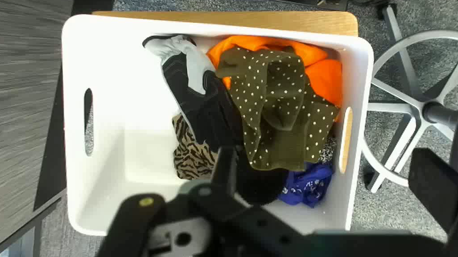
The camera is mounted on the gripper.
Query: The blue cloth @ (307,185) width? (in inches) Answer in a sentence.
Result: To grasp the blue cloth @ (307,185), the gripper must open about 2.8 in.
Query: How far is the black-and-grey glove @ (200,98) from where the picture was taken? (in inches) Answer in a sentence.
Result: The black-and-grey glove @ (200,98) sits 20.7 in from the camera.
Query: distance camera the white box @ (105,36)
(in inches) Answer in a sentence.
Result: The range from the camera to the white box @ (105,36) is 18.2 in.
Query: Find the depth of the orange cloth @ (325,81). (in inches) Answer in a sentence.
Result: The orange cloth @ (325,81) sits 19.9 in from the camera.
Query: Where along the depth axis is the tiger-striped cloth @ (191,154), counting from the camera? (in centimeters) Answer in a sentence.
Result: The camera sees the tiger-striped cloth @ (191,154) at a depth of 55.6 cm.
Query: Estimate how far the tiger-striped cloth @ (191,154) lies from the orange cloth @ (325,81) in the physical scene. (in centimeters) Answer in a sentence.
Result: The orange cloth @ (325,81) and the tiger-striped cloth @ (191,154) sit about 25.3 cm from each other.
